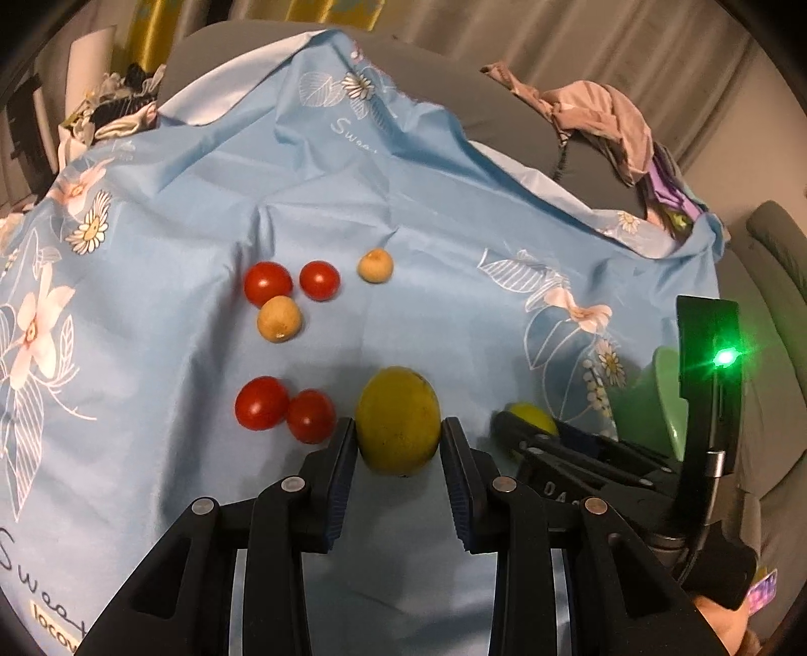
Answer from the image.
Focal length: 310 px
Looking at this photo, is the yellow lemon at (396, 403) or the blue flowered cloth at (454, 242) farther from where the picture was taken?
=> the blue flowered cloth
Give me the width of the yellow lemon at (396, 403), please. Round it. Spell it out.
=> three centimetres
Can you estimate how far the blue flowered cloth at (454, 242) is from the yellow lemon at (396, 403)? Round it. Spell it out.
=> nineteen centimetres
